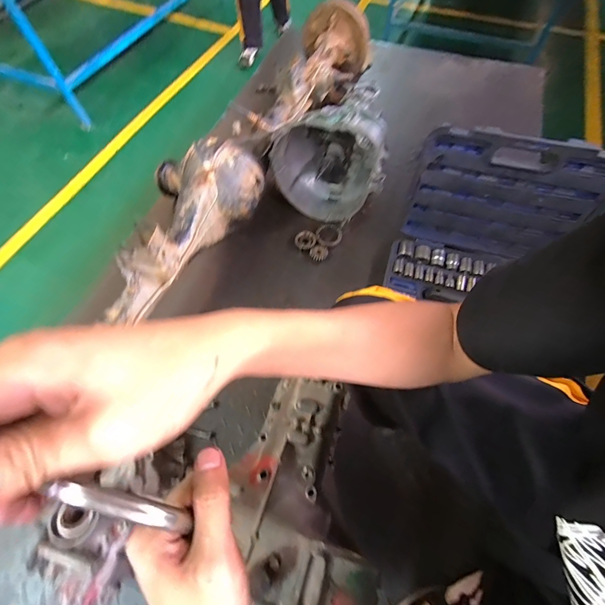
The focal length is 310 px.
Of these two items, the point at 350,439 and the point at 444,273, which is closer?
the point at 350,439

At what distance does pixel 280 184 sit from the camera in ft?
2.915

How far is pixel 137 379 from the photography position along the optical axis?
13.7 centimetres

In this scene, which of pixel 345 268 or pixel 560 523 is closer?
pixel 560 523

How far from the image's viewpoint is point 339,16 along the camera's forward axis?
1038mm

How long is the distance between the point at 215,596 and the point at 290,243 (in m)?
0.779

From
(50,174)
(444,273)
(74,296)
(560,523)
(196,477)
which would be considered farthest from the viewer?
(50,174)

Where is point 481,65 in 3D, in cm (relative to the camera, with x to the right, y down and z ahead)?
(74.5, -98.8, 130.6)

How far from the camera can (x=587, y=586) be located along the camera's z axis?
9.34 inches

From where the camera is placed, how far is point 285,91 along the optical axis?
90.8 cm

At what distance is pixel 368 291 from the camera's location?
41.1cm

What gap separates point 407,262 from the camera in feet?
2.633

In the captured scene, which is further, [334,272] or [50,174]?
[50,174]

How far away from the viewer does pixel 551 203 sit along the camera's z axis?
67.5 centimetres

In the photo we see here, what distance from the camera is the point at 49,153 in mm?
1912

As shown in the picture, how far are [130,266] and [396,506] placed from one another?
689 mm

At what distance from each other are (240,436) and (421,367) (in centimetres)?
47.1

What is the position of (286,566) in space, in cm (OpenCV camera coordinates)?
(-1.7, 28.8, 34.2)

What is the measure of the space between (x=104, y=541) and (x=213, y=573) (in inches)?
16.67

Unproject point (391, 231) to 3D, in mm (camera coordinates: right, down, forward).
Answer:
(242, -194, 852)

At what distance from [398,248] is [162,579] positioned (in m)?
0.783

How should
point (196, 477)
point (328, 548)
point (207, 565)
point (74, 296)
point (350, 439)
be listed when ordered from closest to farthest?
1. point (207, 565)
2. point (196, 477)
3. point (328, 548)
4. point (350, 439)
5. point (74, 296)

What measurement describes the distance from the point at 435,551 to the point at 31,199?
2.498 m
